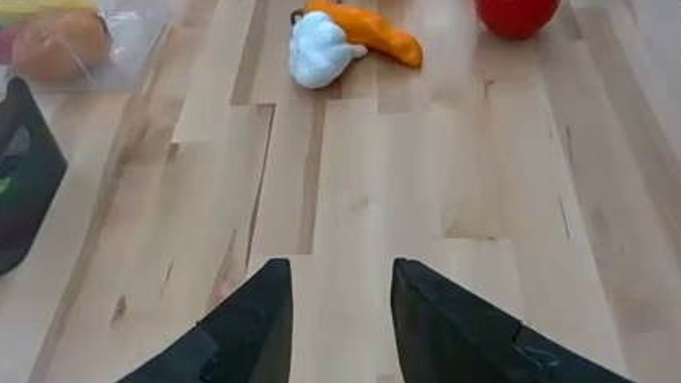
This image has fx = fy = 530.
closest to cam between the surface at 594,359 and the surface at 256,30?
The surface at 594,359.
Which of the surface at 569,86 and the surface at 218,8 is the camera farther from?
The surface at 218,8.
How far is the surface at 375,356 from me, looking through this camera? (in millimeters)
~309 mm.
How much distance separates the camera from the surface at 85,252? (in millimeters)
~375 mm.
Estimate depth: the surface at 673,197. (in millimeters)
~361 mm.
